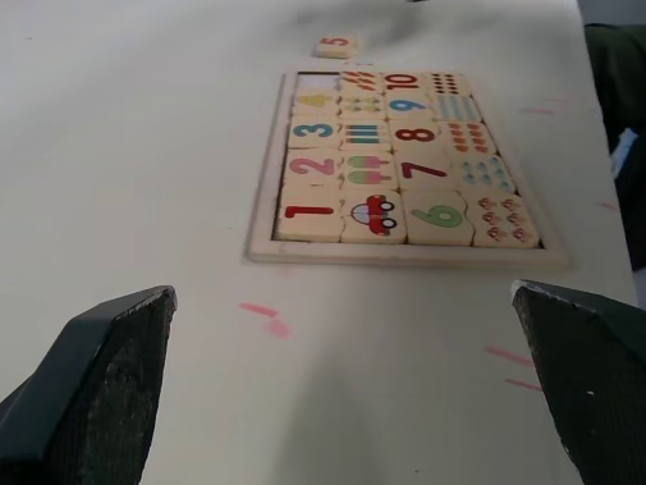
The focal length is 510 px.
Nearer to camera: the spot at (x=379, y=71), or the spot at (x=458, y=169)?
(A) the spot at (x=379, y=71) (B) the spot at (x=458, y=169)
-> (B) the spot at (x=458, y=169)
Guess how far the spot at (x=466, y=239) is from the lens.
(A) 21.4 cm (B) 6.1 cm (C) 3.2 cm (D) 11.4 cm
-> (A) 21.4 cm
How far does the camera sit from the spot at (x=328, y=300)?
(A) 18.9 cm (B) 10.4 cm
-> (A) 18.9 cm
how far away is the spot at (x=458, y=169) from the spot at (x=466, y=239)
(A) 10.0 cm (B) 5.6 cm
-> (B) 5.6 cm
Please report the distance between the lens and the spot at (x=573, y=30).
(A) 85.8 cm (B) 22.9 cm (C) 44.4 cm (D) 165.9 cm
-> (C) 44.4 cm
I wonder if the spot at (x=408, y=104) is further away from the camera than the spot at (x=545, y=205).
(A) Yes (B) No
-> (A) Yes
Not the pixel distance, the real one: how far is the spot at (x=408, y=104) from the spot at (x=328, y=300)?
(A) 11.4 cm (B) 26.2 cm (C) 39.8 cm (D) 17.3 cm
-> (D) 17.3 cm
